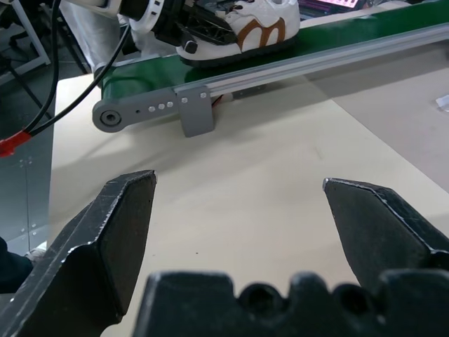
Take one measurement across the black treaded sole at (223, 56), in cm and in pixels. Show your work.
Real size ≈ 14.0 cm
Edges: (185, 64), (294, 43)
Apparent size = √((294 − 185)² + (64 − 43)²) = 111 px
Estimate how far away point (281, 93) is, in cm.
39.0
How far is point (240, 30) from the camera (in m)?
0.304
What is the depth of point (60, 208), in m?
0.285
